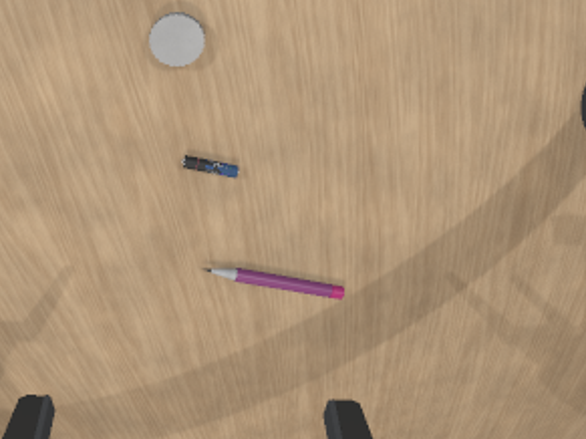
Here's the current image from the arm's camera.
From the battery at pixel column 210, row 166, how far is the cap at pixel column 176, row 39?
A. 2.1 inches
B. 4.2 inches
B
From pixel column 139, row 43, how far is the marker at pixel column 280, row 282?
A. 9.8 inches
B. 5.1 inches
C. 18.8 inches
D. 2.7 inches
A
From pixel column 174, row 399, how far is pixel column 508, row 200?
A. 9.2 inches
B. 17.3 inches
B
